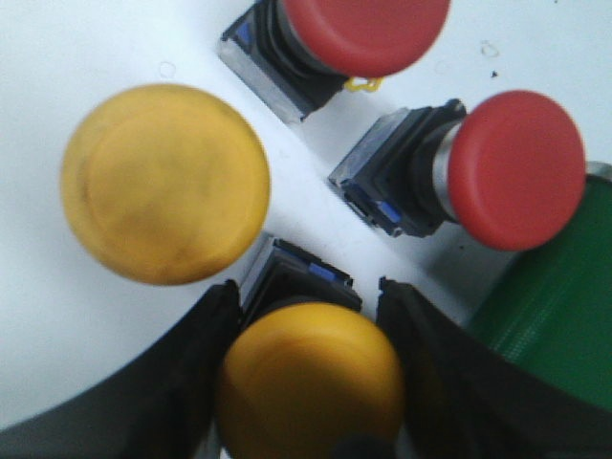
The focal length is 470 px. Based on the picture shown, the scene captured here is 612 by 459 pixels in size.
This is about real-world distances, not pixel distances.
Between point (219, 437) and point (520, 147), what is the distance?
0.09 m

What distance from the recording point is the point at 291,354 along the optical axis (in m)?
0.09

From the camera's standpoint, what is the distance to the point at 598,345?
0.426ft

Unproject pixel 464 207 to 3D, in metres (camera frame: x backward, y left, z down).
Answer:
(-0.108, -0.036, 0.000)

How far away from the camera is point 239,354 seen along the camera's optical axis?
3.73 inches

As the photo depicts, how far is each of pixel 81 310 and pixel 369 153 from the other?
107 millimetres

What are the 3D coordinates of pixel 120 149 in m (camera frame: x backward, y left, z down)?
(-0.083, 0.033, -0.010)

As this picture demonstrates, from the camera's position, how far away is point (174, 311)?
0.531 ft

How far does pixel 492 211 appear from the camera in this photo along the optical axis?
0.355 ft

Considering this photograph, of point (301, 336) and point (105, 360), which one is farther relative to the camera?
point (105, 360)

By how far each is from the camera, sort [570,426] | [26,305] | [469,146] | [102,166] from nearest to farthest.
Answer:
[570,426] < [102,166] < [469,146] < [26,305]

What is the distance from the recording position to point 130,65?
0.15m

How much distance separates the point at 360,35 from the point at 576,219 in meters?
0.08

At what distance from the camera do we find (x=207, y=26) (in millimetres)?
159

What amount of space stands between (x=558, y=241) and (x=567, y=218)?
0.02m

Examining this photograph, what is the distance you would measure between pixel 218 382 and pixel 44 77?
0.11m

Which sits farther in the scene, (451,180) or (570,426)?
(451,180)

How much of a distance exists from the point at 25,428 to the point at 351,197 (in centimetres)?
12.4

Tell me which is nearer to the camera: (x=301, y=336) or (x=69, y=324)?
(x=301, y=336)

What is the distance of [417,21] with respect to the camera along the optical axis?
0.325 ft

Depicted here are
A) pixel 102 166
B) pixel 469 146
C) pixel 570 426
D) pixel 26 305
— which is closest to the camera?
pixel 570 426

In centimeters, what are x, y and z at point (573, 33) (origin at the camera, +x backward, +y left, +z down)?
(-20.7, -11.7, -7.6)

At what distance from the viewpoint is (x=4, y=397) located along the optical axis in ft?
0.48
